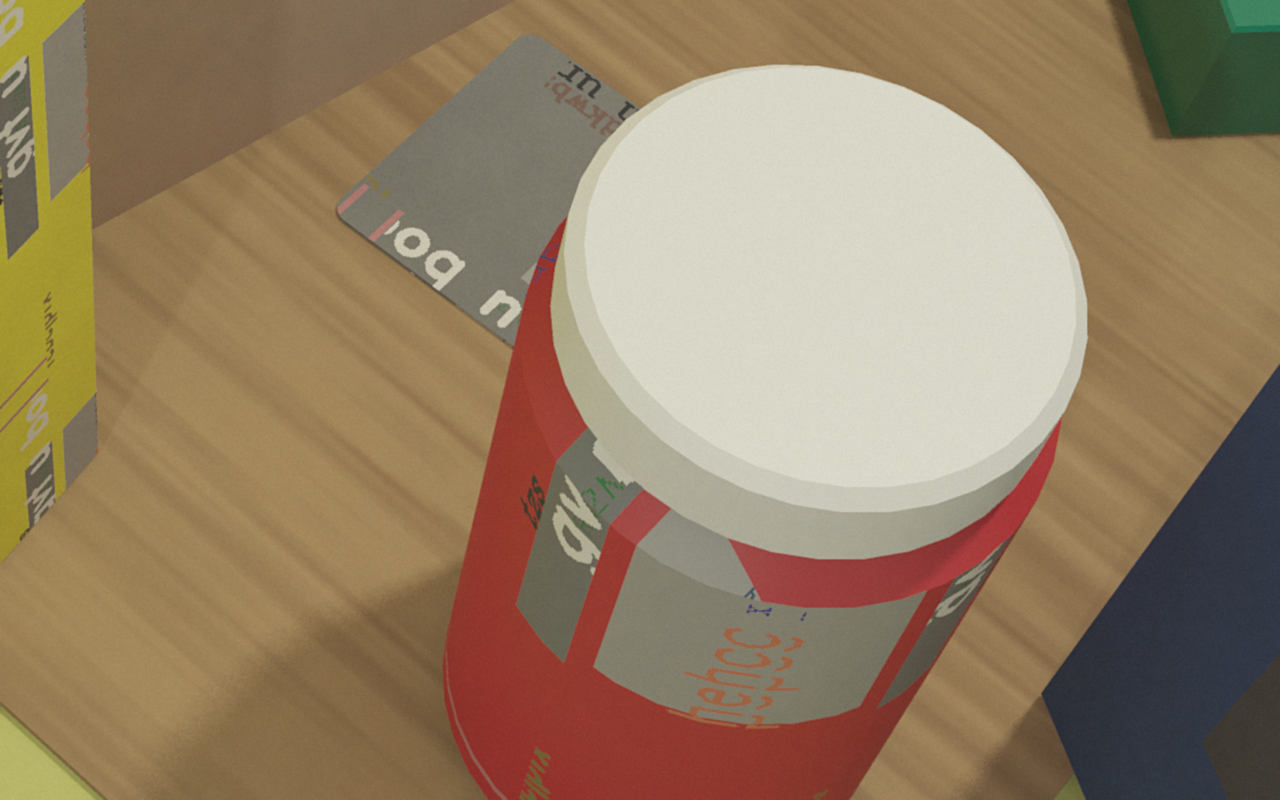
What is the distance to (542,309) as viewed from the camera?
0.298m

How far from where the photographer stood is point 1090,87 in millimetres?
464

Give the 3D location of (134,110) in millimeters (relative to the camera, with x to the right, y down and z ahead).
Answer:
(-79, -45, 394)

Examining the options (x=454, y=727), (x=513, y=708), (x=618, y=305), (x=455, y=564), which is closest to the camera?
(x=618, y=305)

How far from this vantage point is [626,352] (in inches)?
10.84

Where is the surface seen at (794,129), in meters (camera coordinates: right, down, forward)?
(0.018, -0.032, 0.295)

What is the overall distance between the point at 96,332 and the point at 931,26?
16.4cm

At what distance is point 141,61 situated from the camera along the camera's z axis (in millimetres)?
385

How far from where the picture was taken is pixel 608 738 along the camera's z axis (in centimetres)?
32.6

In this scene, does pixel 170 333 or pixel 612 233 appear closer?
pixel 612 233

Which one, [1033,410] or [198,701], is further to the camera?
[198,701]

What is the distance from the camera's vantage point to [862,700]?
315mm

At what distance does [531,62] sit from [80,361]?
0.116 meters

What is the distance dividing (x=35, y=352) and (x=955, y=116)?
5.16 inches

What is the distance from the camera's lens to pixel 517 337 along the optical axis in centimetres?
30.4

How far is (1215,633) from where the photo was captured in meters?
0.340

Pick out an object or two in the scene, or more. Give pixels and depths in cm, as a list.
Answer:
- jar (757, 443): 27.2 cm
